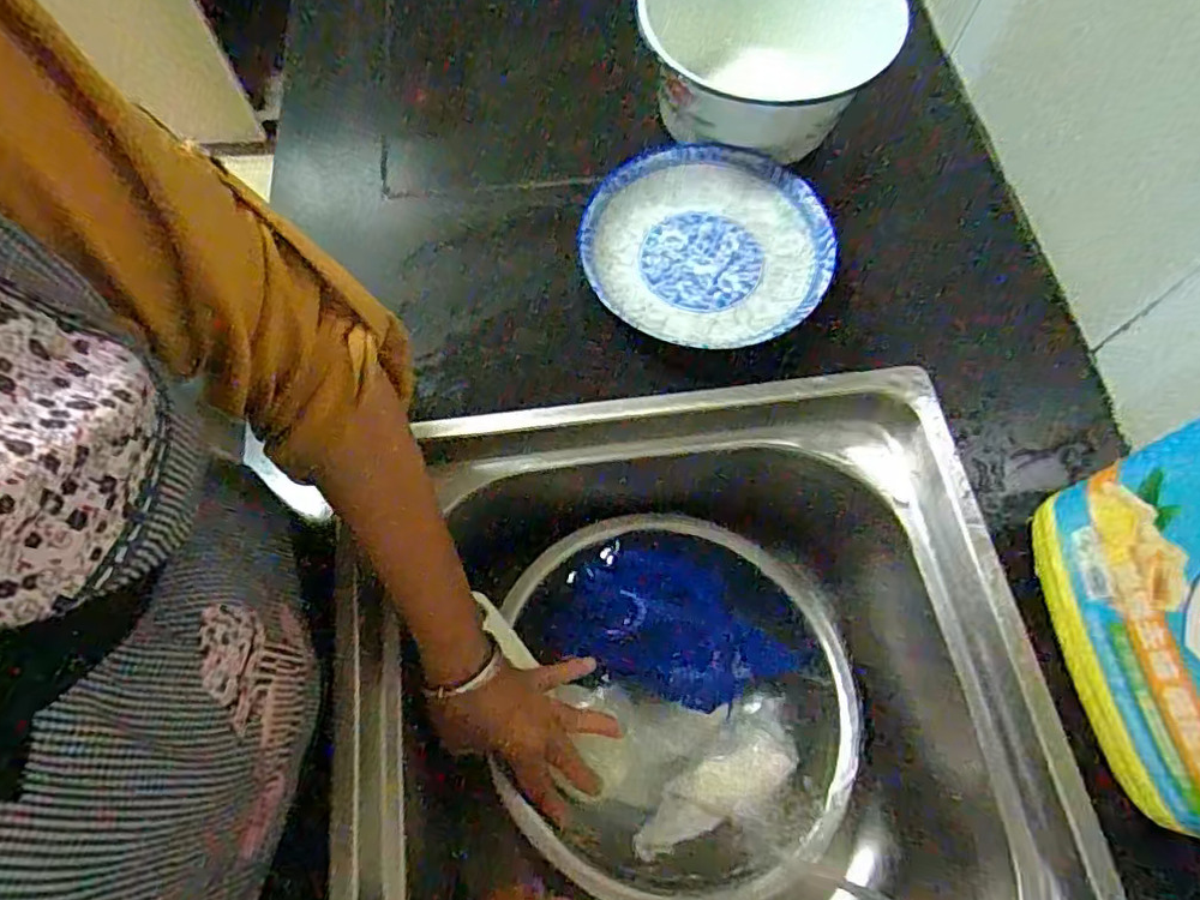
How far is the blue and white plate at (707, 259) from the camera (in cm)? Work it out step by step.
Endpoints: (577, 246), (837, 246)
Real size ~ 18.5 cm
Size in pixels = 837 - 577 = 260 px
Focal length ~ 690 px
Depth = focal length * real size / size in pixels = 690 * 18.5 / 260 = 49.1 cm
